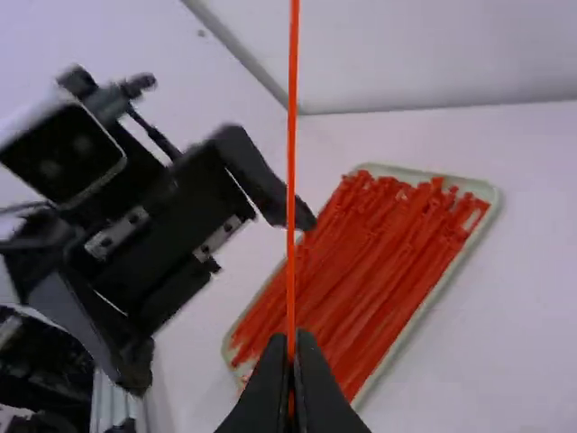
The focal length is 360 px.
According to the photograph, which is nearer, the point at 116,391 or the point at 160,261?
the point at 160,261

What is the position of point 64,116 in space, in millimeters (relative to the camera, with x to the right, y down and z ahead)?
(-97, -45, 150)

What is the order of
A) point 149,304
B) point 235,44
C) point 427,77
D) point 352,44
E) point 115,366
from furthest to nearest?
1. point 235,44
2. point 352,44
3. point 427,77
4. point 149,304
5. point 115,366

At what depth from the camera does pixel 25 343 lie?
1679 mm

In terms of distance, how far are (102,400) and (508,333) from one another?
701mm

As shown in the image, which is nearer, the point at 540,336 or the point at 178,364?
the point at 540,336

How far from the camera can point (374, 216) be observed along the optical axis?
0.48 metres

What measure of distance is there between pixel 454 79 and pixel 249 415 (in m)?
0.56

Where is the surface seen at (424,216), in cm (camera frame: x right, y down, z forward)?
(15.8, -0.5, 41.6)

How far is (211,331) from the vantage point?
0.61 meters

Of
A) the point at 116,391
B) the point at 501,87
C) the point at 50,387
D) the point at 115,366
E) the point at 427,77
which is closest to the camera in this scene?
the point at 115,366

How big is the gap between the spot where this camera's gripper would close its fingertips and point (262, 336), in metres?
0.43

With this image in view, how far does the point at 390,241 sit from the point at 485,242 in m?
0.11

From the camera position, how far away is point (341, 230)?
511 millimetres

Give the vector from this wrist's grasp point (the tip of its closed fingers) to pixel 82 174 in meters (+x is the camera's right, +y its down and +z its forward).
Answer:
(-0.095, -0.056, 0.065)

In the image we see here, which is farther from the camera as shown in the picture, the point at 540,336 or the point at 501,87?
the point at 501,87

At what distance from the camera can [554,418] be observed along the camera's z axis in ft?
0.79

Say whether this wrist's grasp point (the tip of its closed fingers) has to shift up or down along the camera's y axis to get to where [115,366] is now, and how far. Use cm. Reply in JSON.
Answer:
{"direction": "down", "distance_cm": 2.1}

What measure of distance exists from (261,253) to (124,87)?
0.50 meters

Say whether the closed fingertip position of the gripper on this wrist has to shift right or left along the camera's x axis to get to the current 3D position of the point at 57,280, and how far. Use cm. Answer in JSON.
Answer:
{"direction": "left", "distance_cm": 11.0}

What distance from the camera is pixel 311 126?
2.794ft

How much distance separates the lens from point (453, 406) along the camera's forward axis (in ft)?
0.94

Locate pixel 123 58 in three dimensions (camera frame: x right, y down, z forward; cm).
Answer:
(-36.4, -35.4, 76.4)

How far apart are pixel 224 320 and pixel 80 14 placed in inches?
26.71

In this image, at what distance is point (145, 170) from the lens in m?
0.20

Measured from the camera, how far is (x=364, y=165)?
1.894 feet

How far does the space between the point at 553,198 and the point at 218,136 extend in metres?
0.32
